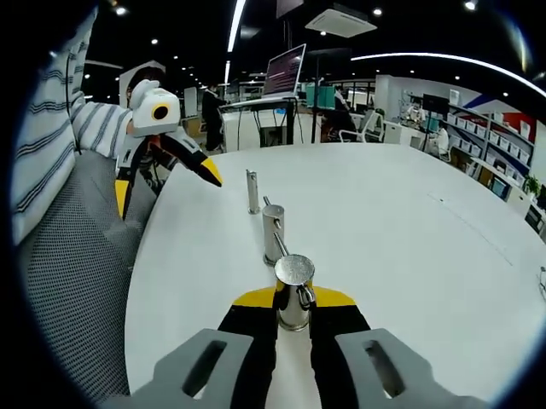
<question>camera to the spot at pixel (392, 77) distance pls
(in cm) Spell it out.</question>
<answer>three hundred seventy-seven centimetres</answer>
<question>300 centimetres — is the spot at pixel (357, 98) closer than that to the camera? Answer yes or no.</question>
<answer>no</answer>
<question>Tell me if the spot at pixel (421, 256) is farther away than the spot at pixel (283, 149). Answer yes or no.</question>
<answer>no</answer>
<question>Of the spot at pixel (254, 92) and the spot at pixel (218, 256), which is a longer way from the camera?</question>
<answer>the spot at pixel (254, 92)</answer>
